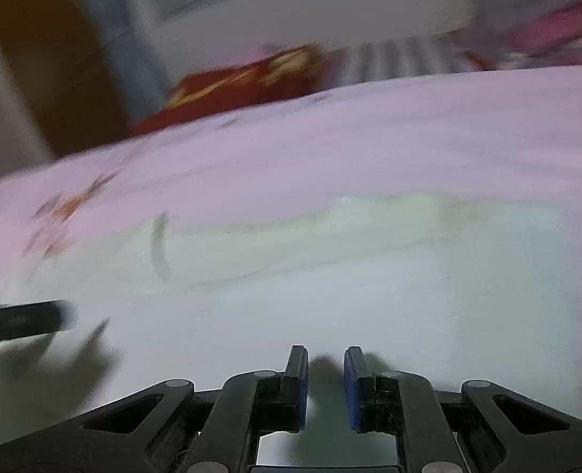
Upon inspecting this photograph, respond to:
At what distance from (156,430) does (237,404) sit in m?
0.020

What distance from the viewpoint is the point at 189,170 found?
0.366 meters

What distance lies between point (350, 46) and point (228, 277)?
5.468ft

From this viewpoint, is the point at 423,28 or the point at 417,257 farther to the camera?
the point at 423,28

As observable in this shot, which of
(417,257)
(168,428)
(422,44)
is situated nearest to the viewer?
(168,428)

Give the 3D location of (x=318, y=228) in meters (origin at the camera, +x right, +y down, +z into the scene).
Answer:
(0.017, -0.005, 0.243)

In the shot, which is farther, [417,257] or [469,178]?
[469,178]

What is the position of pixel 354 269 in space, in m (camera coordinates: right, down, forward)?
(0.033, 0.017, 0.206)

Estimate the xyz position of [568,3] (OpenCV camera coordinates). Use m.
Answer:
(0.792, -0.712, 0.811)

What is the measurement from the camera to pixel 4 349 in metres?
0.249

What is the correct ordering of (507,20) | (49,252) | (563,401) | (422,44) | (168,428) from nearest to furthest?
(168,428), (563,401), (49,252), (507,20), (422,44)

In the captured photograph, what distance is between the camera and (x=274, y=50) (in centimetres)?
166.8

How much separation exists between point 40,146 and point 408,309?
2.795m

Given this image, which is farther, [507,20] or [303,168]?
[507,20]

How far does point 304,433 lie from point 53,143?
8.824 ft

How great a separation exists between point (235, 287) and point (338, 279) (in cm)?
6.0

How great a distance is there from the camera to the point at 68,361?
0.219 metres

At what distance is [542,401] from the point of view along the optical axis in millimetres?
122

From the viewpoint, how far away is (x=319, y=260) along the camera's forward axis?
0.221 metres

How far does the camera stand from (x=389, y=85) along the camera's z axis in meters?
0.387

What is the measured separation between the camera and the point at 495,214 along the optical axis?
206mm

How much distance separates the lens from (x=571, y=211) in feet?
0.624

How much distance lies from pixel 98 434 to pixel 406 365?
127 mm
